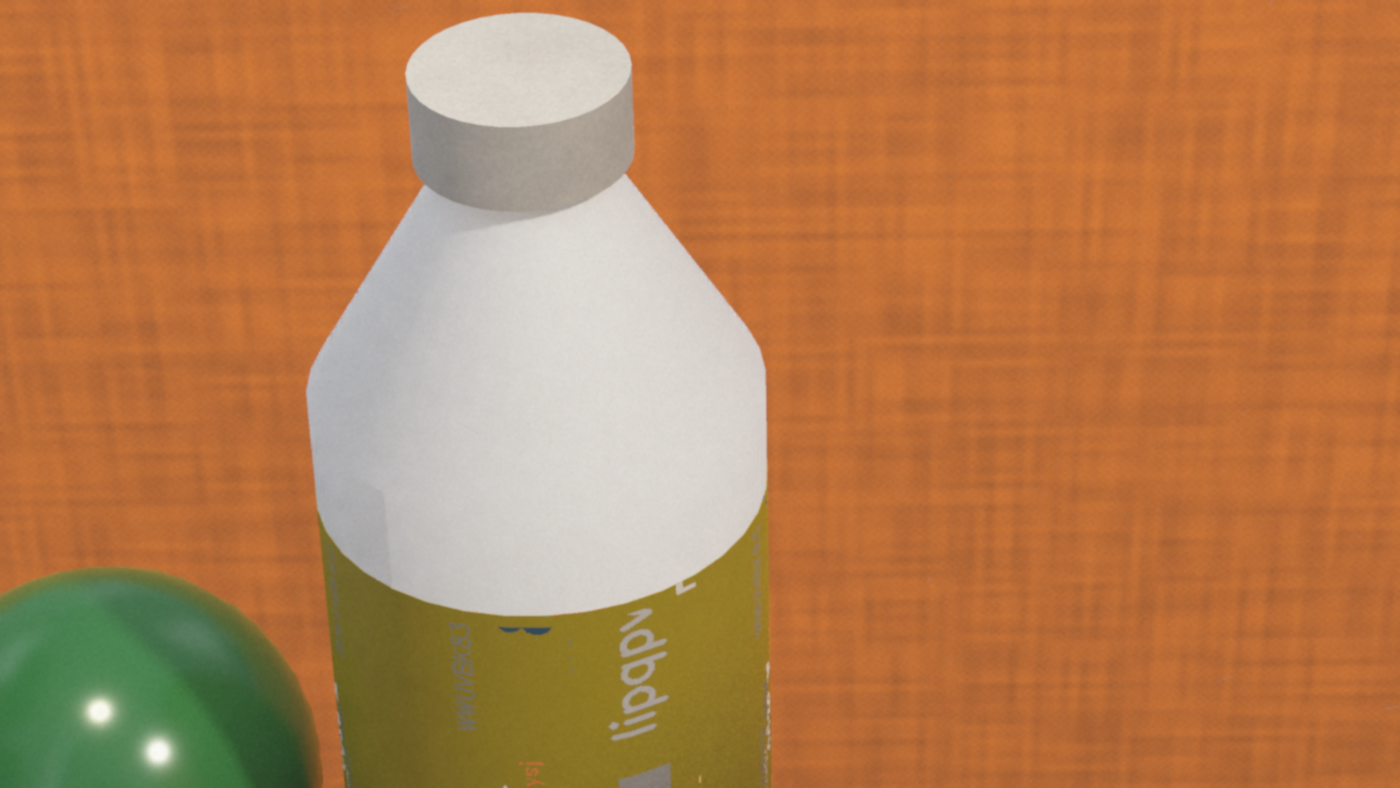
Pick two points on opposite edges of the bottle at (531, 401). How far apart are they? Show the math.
Physical size ≈ 6.3 cm
Edge pixels: (307, 405), (765, 398)
Apparent size = √((765 − 307)² + (405 − 398)²) = 458 px
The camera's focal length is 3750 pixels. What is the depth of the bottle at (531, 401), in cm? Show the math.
Depth = focal length × physical size ÷ apparent size = 3750 × 6.3 ÷ 458 = 51.6 cm
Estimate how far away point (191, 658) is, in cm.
56.3
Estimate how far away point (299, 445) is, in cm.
92.5
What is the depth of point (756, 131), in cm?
87.2
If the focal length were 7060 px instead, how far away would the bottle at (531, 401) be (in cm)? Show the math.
Depth = focal length × physical size ÷ apparent size = 7060 × 6.3 ÷ 458 = 97.1 cm
